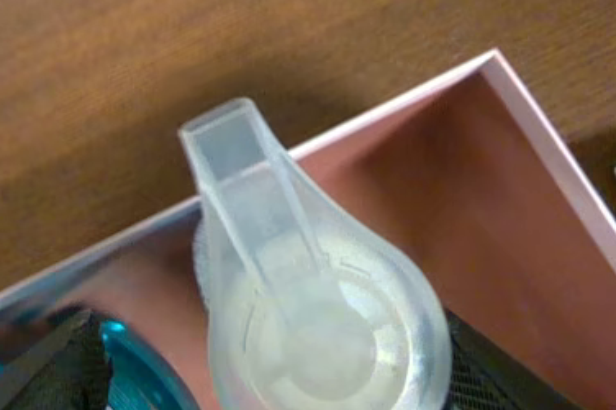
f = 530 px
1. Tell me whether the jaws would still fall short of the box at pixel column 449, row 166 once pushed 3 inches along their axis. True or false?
True.
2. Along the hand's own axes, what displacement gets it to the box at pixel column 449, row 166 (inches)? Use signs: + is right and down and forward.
[3.3, 1.6, 5.6]
